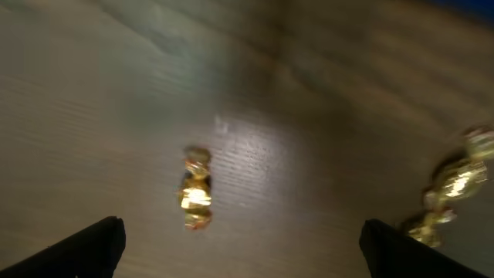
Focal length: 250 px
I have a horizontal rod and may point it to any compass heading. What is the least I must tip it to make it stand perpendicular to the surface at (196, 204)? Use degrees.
75 deg
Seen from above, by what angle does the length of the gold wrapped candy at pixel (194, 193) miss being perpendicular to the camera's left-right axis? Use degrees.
2 deg
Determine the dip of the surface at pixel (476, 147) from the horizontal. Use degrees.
10 deg
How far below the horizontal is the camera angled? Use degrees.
71 deg
